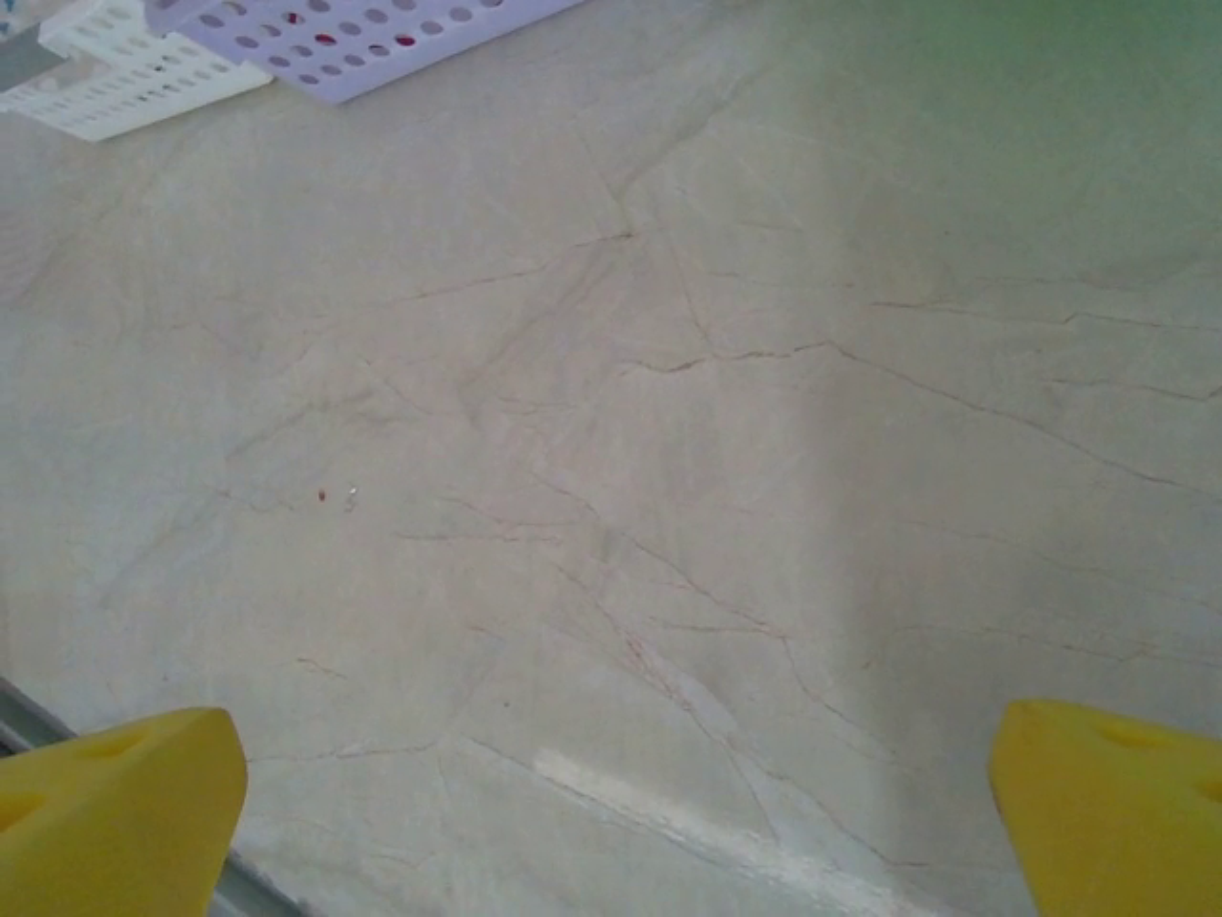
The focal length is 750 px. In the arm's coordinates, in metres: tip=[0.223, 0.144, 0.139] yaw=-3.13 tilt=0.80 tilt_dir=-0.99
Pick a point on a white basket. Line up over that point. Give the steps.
White basket: at (142, 77)
Where the gripper would land: (847, 667)
Offset right in the picture: about -0.320 m
Offset up in the picture: about 0.286 m
Picture right, in the arm's axes = (cos(yaw), sin(yaw)) = (cos(-3.13), sin(-3.13)) = (-1.000, -0.012)
Picture up, in the arm's axes = (-sin(yaw), cos(yaw)) = (0.012, -1.000)
Move = offset right * picture right + offset up * picture up = -0.320 * (-1.000, -0.012) + 0.286 * (0.012, -1.000) = (0.323, -0.282) m
Goal = tip + move = (0.223, 0.144) + (0.323, -0.282) = (0.546, -0.138) m
Distance to move = sqrt(0.323^2 + (-0.282)^2) = 0.429 m
Lined up before the move (within 0.02 m)? 0.429 >= 0.02, so no
